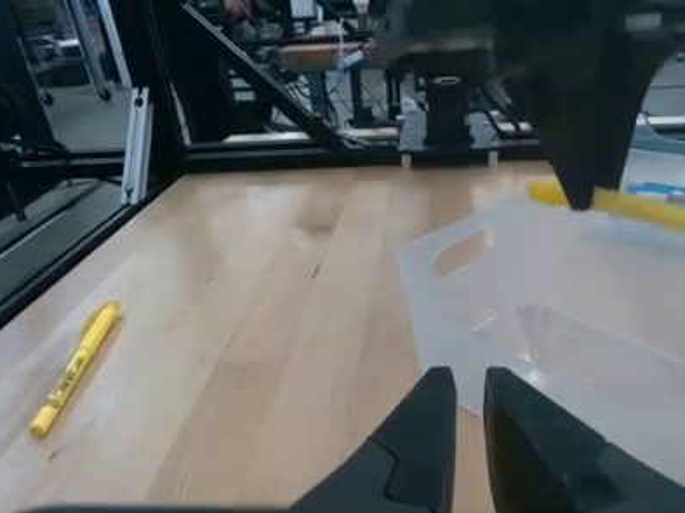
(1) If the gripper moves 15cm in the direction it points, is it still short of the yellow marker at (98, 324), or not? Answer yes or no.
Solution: yes
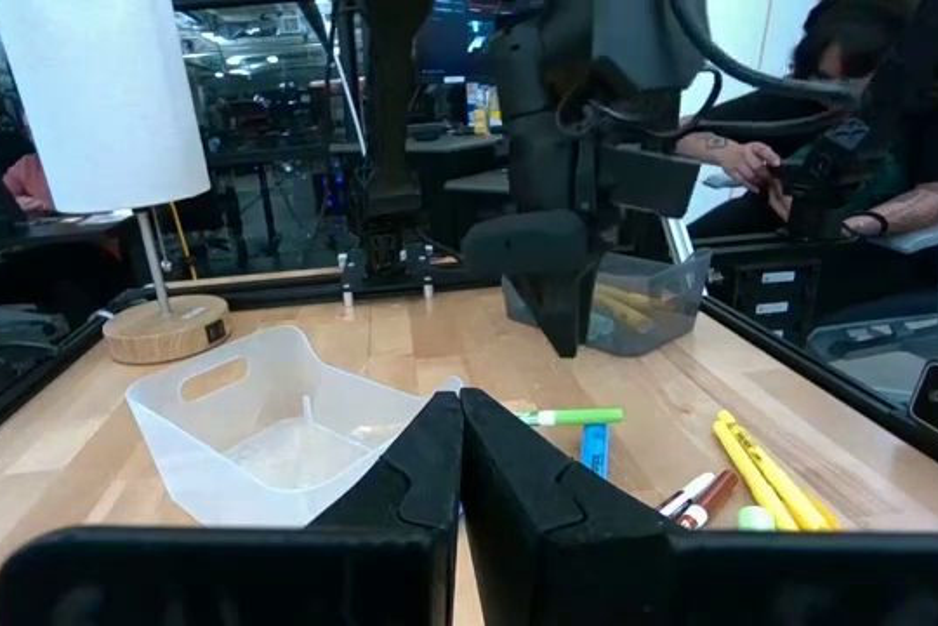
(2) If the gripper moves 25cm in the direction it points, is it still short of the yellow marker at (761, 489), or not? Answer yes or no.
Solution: no
